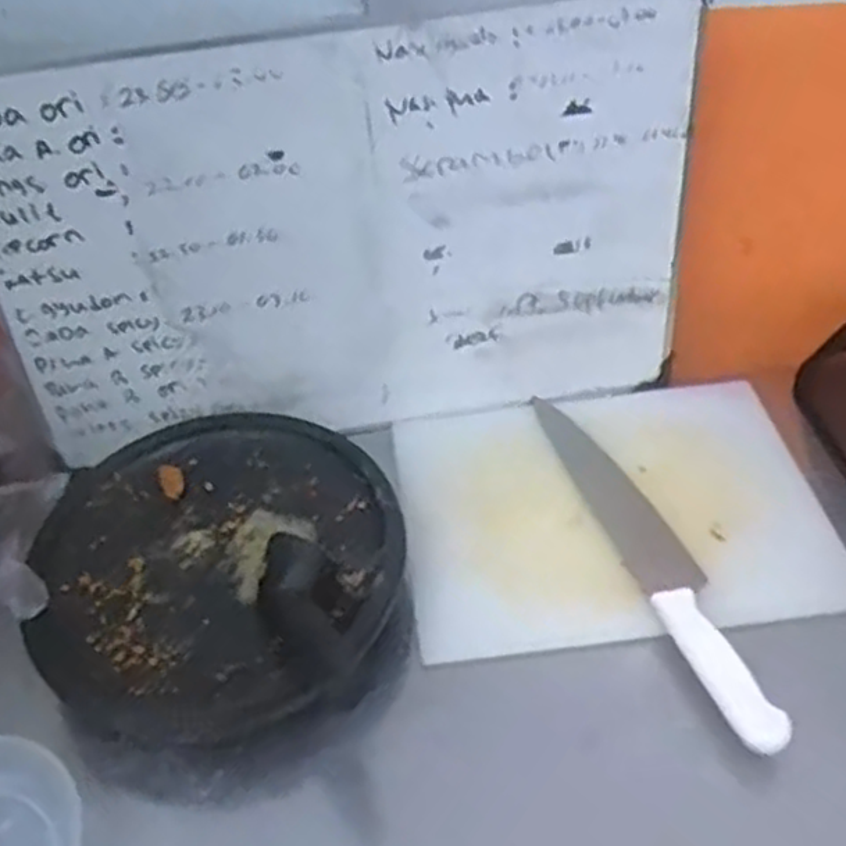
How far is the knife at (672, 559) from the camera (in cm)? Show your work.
Edge pixels: (548, 401), (778, 752)
Physical size across the view ≈ 33.7 cm
Size in the image = √((778 - 548)² + (752 - 401)²) = 420 px
Focal length ≈ 940 px
Distance from the camera = focal length · physical size / size in the image = 940 · 33.7 / 420 = 75.4 cm
